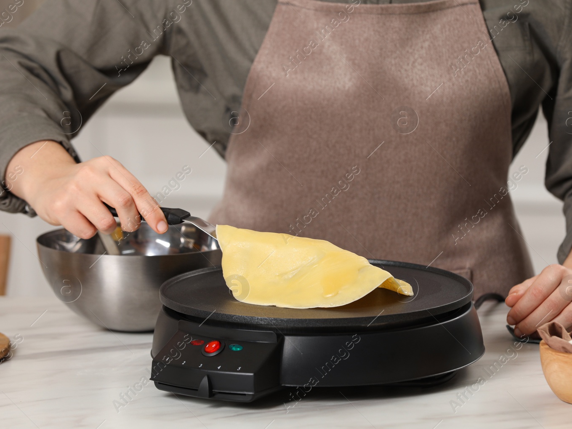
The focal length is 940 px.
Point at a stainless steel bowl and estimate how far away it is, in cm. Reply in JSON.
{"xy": [123, 273], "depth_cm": 104.1}
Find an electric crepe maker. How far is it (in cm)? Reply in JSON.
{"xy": [312, 338], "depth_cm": 85.9}
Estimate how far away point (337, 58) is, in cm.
129.1
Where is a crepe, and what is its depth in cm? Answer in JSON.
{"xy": [296, 270], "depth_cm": 96.9}
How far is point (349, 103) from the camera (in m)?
1.284
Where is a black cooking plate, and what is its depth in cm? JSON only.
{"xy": [348, 316], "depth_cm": 88.2}
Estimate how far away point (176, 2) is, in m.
1.344
